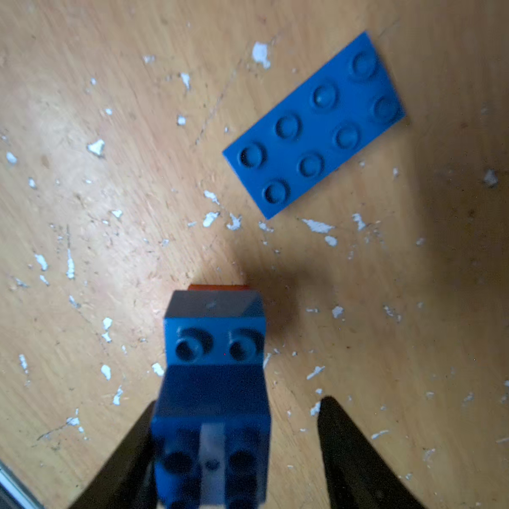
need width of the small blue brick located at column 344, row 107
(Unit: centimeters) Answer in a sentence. The estimated width of the small blue brick located at column 344, row 107 is 3.1 centimeters.
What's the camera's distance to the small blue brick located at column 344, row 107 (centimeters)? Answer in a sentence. The depth of the small blue brick located at column 344, row 107 is 10.4 centimeters.
